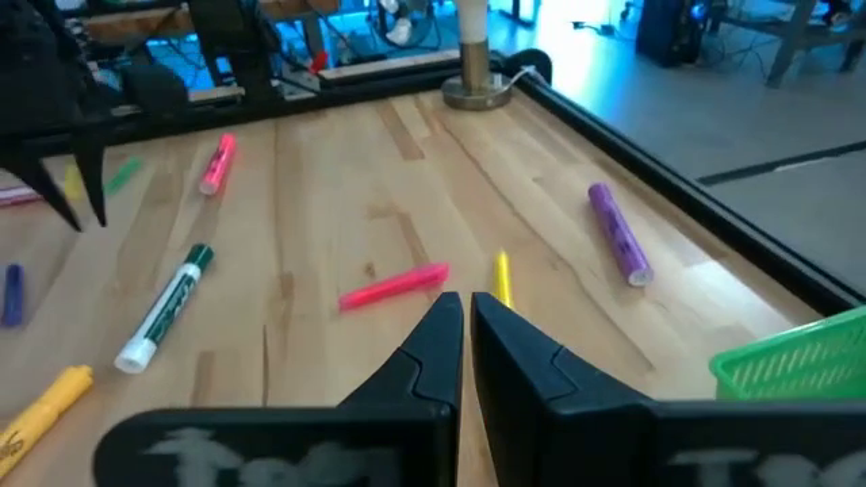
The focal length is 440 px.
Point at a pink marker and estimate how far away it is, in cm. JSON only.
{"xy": [428, 276], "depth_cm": 33.1}
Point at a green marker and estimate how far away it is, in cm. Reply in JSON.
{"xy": [140, 349], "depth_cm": 28.4}
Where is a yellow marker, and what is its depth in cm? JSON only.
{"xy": [73, 383], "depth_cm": 26.9}
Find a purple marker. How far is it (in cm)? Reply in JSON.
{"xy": [629, 256], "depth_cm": 32.2}
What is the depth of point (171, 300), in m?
0.319
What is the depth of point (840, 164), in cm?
195.2
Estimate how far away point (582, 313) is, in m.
0.303
